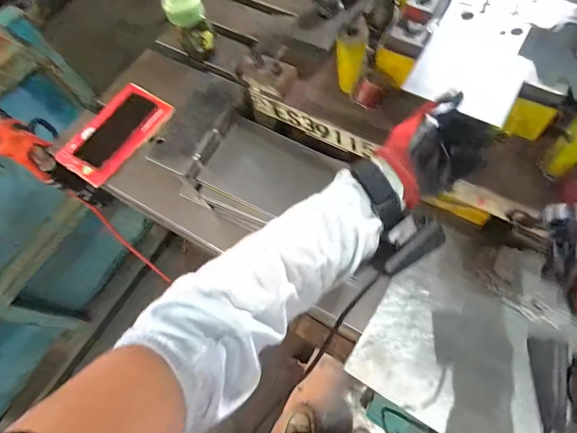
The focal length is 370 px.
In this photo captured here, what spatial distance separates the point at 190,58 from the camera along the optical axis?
30.84 inches

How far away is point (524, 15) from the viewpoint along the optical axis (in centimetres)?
43.4

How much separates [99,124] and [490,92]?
0.689 m

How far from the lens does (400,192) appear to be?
33.5 centimetres

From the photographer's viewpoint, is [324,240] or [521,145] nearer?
[324,240]

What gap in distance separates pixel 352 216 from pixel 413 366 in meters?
0.296

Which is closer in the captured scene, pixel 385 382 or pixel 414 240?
pixel 414 240

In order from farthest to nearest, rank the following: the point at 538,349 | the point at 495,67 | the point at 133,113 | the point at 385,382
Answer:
the point at 133,113, the point at 385,382, the point at 495,67, the point at 538,349

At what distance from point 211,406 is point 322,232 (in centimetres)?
14.5

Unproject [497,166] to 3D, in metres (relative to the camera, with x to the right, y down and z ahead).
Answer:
(0.289, -0.069, 0.479)

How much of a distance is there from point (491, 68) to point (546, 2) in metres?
0.135

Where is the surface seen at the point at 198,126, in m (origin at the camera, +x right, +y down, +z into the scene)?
(-0.134, -0.139, 0.587)

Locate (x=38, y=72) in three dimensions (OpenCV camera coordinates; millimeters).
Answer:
(-586, -347, 950)

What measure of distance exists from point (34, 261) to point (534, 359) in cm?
131.4

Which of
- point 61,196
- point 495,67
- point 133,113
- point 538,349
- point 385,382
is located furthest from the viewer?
point 61,196

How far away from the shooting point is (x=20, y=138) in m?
0.735

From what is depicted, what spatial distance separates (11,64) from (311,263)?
0.908 m

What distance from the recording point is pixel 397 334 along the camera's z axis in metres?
0.520

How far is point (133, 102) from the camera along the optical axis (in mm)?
780

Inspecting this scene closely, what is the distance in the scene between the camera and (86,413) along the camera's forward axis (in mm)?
209

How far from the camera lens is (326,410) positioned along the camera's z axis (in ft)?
4.188

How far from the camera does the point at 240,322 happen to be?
0.892 feet

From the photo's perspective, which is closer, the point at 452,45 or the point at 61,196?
the point at 452,45
